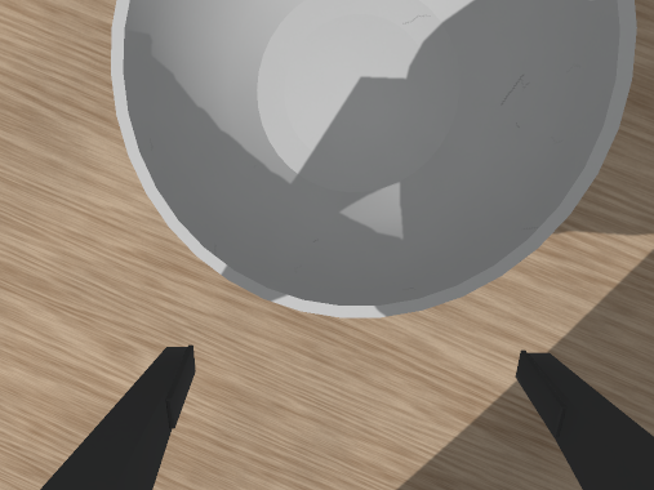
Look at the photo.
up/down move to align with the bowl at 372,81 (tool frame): 5.5 cm up
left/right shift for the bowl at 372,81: 0.7 cm to the right
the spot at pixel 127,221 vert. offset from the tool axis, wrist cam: 0.9 cm up
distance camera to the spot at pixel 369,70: 13.8 cm
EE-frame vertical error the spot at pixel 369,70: 5.8 cm up
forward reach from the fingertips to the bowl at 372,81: 5.9 cm
